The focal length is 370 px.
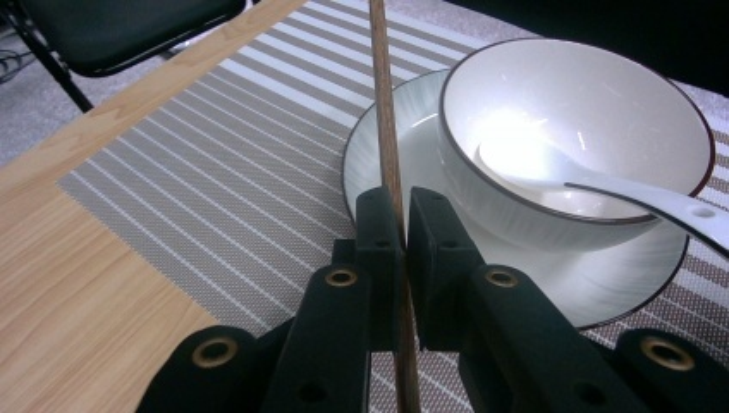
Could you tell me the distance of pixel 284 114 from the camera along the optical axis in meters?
0.280

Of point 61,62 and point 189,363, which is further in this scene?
point 61,62

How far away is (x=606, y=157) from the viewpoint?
0.189m

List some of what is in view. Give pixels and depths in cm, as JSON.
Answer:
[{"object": "chopstick", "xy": [384, 112], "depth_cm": 12.8}]

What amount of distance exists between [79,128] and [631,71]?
1.198ft

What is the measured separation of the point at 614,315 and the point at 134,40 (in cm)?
81.6

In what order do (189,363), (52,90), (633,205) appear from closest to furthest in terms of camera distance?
(189,363)
(633,205)
(52,90)

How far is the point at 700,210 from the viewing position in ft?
0.406

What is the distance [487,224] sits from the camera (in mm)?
171

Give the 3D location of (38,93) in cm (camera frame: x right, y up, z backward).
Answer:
(-110.4, 38.3, -125.4)

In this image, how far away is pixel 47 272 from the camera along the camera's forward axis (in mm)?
215

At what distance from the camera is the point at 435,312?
80 mm

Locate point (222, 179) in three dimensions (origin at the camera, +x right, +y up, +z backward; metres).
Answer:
(-0.094, 0.018, -0.247)

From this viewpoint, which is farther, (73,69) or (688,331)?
(73,69)

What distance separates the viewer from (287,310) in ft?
0.642

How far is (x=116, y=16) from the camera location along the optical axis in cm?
69.6

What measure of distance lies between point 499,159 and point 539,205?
0.235 feet

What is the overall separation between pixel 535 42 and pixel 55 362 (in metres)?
0.296
